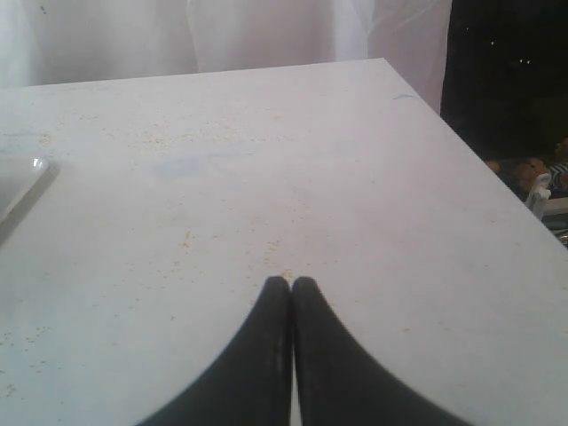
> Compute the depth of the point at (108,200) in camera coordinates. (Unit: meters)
It's roughly 0.422 meters from the lens.
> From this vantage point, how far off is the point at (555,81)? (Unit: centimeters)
Roughly 148.9 centimeters.
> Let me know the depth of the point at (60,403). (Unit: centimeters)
26.0 centimeters or so.
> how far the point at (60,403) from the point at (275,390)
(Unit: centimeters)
It's about 24.9 centimeters.
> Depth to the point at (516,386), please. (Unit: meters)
0.257 meters or so.
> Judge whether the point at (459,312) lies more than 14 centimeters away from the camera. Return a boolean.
true
